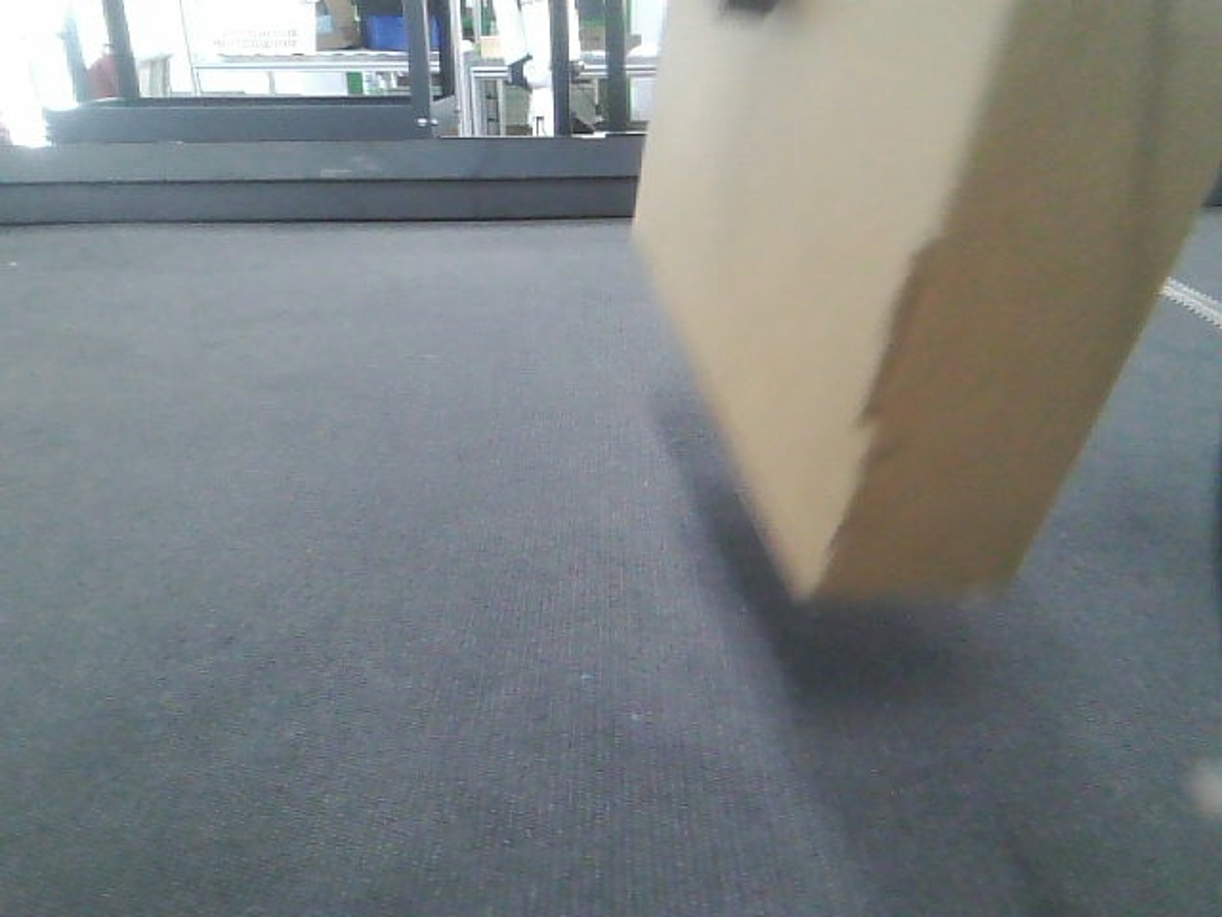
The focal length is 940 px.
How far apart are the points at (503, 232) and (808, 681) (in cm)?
72.5
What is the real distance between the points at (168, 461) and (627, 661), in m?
0.278
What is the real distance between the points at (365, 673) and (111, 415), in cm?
30.1
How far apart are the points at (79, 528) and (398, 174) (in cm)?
63.7
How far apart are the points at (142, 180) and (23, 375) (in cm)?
46.5
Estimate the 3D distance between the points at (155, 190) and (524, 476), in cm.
74.8
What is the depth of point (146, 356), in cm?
60.3
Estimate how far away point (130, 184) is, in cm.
95.3
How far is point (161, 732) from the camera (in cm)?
27.3
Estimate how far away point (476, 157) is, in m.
0.942
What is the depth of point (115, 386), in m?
0.553
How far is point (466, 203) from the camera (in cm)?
96.6
